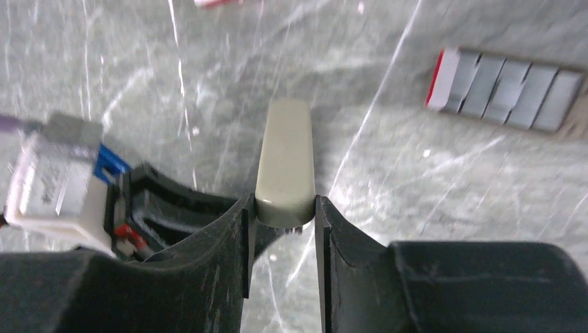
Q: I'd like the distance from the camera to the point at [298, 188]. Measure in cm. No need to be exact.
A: Around 14 cm.
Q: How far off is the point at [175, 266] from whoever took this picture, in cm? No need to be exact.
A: 6 cm, roughly.
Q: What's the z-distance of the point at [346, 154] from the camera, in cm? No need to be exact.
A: About 23 cm from the camera.
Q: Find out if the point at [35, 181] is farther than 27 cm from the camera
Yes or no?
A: No.
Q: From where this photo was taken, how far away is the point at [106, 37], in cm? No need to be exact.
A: It's roughly 29 cm from the lens.
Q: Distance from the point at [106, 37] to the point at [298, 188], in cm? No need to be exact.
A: They're about 28 cm apart.
